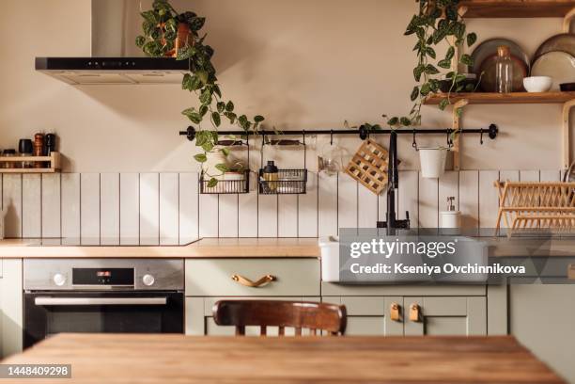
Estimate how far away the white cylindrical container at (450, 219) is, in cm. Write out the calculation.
Edge pixels: (439, 219), (460, 219)
True span ~ 10.5 cm
Apparent span = 460 - 439 = 21 px
Focal length ~ 580 px
Distance from the camera = focal length * true span / apparent span = 580 * 10.5 / 21 = 290.0 cm
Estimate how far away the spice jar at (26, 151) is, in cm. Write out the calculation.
Edge pixels: (25, 138), (27, 168)
True span ~ 15.2 cm
Apparent span = sqrt((27 - 25)**2 + (168 - 138)**2) = 30 px
Distance from the camera = focal length * true span / apparent span = 580 * 15.2 / 30 = 293.9 cm
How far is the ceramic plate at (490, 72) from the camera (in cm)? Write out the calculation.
Edge pixels: (476, 72), (527, 72)
True span ~ 26.0 cm
Apparent span = 527 - 476 = 51 px
Distance from the camera = focal length * true span / apparent span = 580 * 26.0 / 51 = 295.7 cm
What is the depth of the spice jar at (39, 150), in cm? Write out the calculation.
Edge pixels: (39, 132), (39, 168)
True span ~ 18.4 cm
Apparent span = 168 - 132 = 36 px
Distance from the camera = focal length * true span / apparent span = 580 * 18.4 / 36 = 296.4 cm
